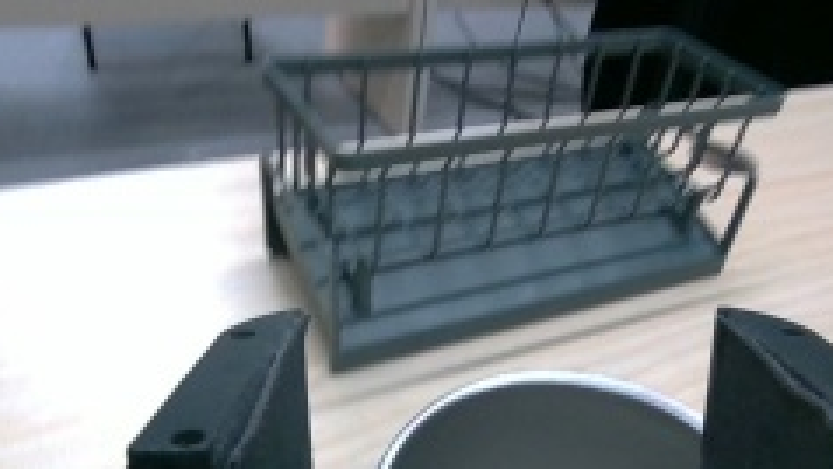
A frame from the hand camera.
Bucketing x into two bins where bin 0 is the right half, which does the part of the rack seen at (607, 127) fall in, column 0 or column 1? Column 0.
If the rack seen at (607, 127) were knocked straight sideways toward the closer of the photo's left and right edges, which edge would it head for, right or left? Right.
